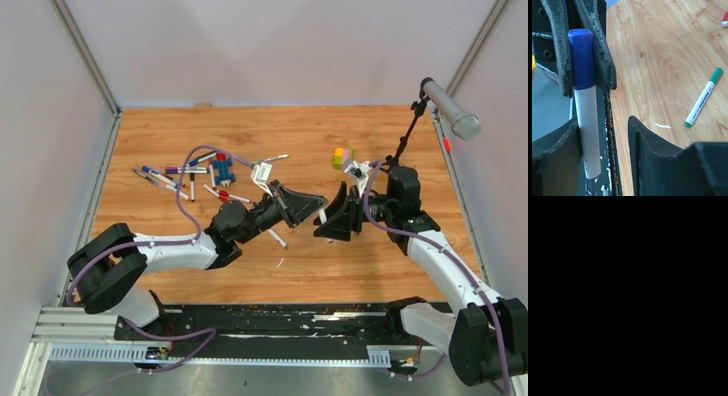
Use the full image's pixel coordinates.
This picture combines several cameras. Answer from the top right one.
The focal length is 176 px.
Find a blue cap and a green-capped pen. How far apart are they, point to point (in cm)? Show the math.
Blue cap: pixel (581, 61), depth ≈ 8.8 cm
Green-capped pen: pixel (703, 97), depth ≈ 30.9 cm
Offset in the image plane ≈ 17.6 cm
Depth offset = 30.9 - 8.8 = 22.1 cm
Total distance = √(offset in the image plane² + depth offset²) = √(17.6² + 22.1²) = 28.3 cm
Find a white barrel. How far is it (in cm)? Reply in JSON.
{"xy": [588, 135], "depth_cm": 11.3}
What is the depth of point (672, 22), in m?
0.45
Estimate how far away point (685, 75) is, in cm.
36.0
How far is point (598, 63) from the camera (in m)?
0.09
